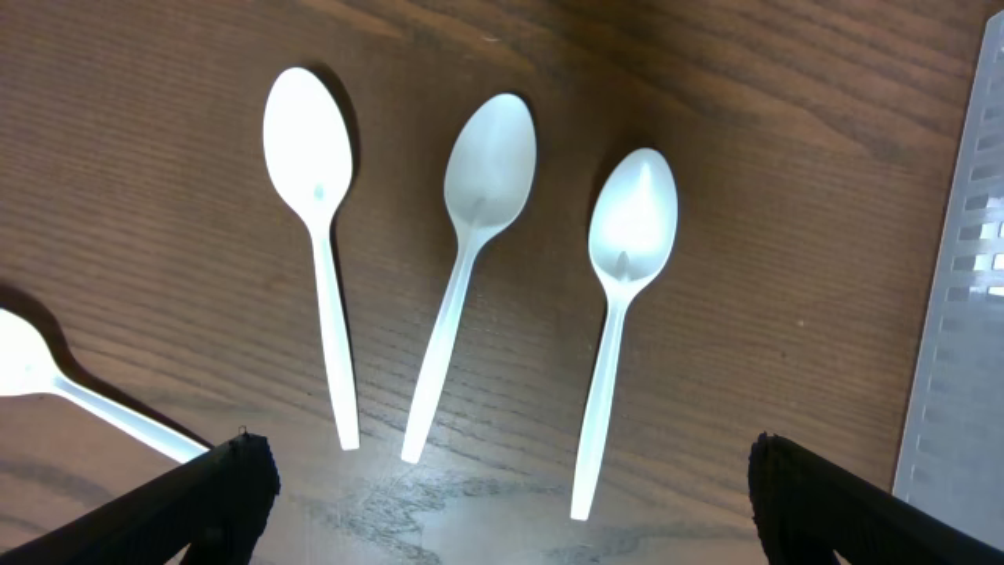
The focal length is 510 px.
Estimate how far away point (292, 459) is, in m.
0.233
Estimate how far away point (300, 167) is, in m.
0.223
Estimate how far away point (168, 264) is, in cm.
23.1
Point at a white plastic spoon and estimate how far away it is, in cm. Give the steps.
Location: (305, 134)
Opposite edges: (291, 70), (355, 391)
Apparent size = √((355 - 291)² + (391 - 70)²) = 327 px
Actual size ≈ 14.5 cm
Distance from the camera = focal length × actual size / apparent size = 510 × 14.5 / 327 = 22.6 cm
